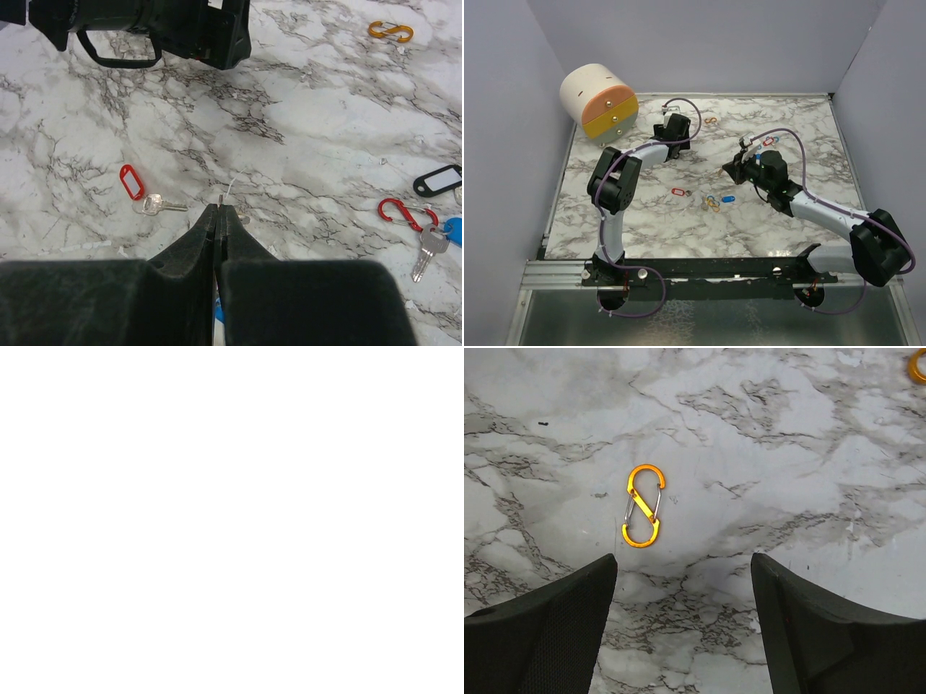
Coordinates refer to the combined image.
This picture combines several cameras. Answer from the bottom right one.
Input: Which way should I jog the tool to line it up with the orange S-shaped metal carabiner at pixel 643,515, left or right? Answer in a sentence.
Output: Horizontally, the orange S-shaped metal carabiner at pixel 643,515 is offset from the gripper to the left.
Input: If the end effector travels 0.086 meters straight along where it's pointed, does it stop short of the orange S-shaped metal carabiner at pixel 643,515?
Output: no
